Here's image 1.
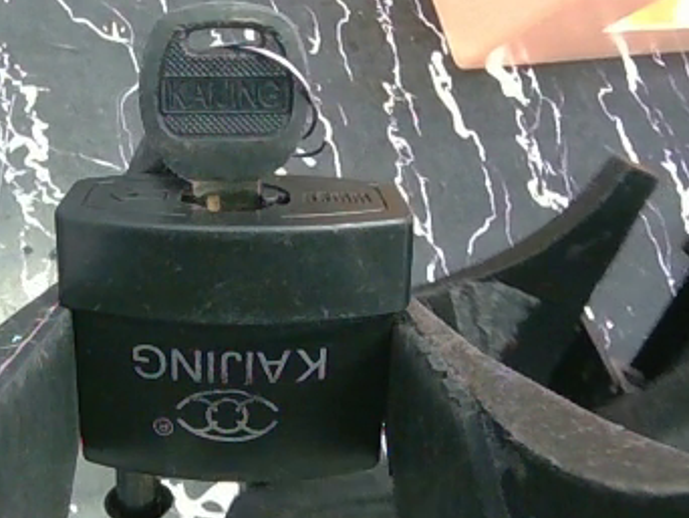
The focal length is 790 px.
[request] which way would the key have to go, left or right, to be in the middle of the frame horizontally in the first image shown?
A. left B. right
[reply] B.
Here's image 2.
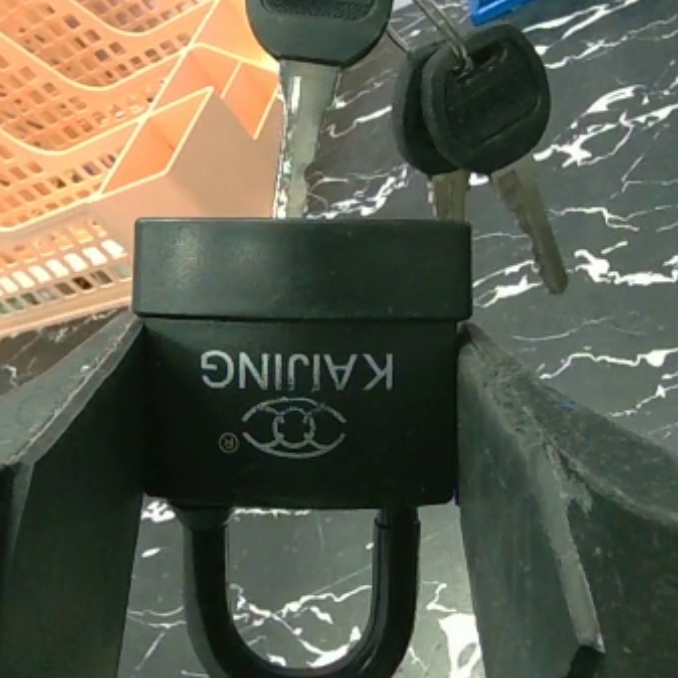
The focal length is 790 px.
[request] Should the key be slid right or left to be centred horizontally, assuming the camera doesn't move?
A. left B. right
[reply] A.
